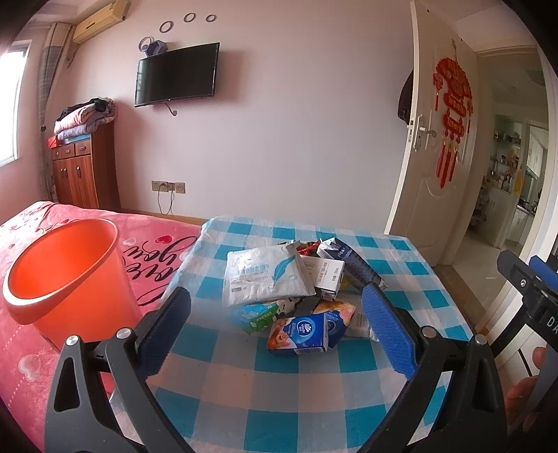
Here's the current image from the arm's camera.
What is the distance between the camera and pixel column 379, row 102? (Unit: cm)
116.9 cm or so.

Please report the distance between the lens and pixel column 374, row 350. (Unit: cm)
I'd say 25.3 cm.

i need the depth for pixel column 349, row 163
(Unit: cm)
Close to 140.2 cm.

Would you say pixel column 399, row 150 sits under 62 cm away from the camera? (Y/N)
N.

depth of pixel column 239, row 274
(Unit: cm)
32.4 cm or so.

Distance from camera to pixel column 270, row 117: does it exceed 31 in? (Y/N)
Y.

